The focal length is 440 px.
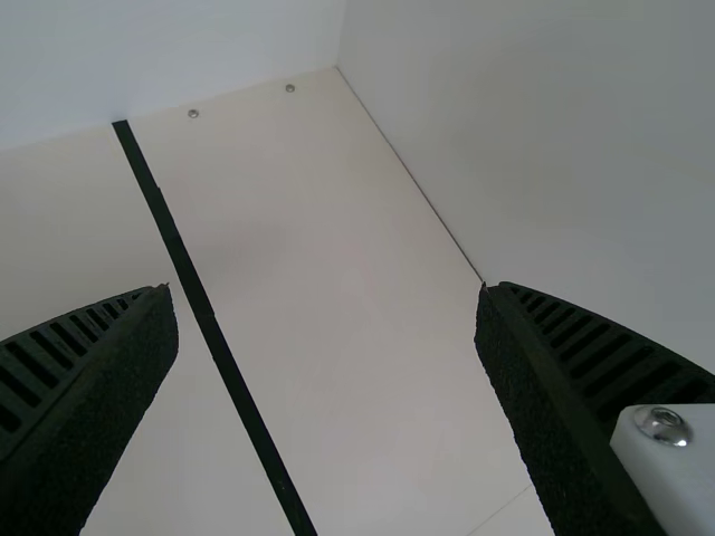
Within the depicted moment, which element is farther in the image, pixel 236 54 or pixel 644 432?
pixel 236 54

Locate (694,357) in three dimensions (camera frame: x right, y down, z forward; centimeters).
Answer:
(27.3, 7.4, 35.3)

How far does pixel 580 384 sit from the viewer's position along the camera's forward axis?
76mm

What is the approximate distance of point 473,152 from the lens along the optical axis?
0.484 meters

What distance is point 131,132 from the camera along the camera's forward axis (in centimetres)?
55.2

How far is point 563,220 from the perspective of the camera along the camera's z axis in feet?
1.356

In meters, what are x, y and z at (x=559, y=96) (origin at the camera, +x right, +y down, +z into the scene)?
(0.170, -0.145, 0.368)

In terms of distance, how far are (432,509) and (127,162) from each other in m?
0.520

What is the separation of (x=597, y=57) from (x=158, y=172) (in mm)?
474

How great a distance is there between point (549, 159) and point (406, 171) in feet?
0.755

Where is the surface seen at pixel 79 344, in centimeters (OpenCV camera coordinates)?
(-5.6, 1.5, 8.7)

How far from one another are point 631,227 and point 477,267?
0.210 m

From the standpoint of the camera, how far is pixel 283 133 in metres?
0.591

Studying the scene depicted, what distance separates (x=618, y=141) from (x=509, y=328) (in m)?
0.320

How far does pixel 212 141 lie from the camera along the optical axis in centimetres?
56.6

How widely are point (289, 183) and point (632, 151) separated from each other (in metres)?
0.374

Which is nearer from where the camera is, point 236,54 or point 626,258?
point 626,258

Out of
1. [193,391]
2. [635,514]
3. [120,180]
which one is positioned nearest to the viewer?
[635,514]

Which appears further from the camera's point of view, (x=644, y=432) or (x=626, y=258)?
(x=626, y=258)

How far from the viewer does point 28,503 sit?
0.203 ft

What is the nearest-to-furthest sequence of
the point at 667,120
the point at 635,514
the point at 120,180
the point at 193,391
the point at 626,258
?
the point at 635,514 → the point at 667,120 → the point at 626,258 → the point at 193,391 → the point at 120,180

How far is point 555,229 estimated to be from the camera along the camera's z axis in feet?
1.395

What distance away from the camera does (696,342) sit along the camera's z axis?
346mm
